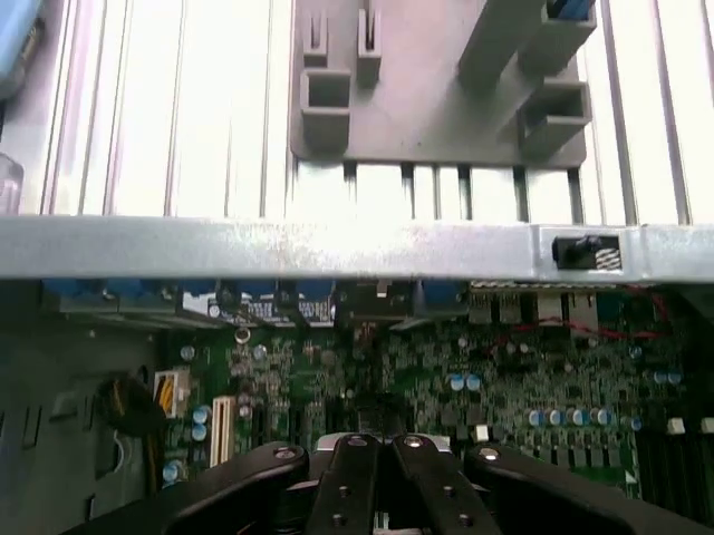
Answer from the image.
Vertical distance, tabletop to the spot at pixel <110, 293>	127 millimeters.
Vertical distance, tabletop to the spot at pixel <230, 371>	18 millimeters.
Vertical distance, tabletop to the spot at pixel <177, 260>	167 millimeters.
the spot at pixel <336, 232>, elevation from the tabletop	167 millimeters.
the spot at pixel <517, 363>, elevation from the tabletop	18 millimeters.
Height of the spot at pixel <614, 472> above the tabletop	19 millimeters.
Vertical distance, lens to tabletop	279 millimeters.
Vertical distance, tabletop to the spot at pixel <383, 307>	125 millimeters.
